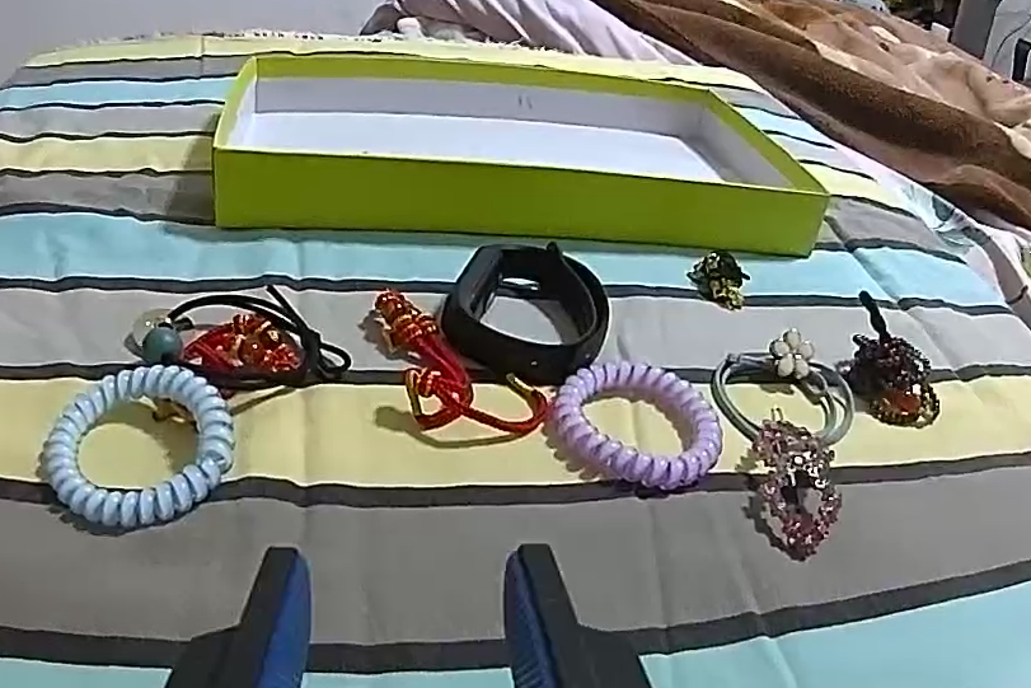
Vertical direction of the lime-green box at [290, 155] from the black wristband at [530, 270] in the frame: up
To reach the horizontal middle of the picture, the lime-green box at [290, 155] must slide right.
Since the lime-green box at [290, 155] won't move, the black wristband must go to the left in the image to meet it.
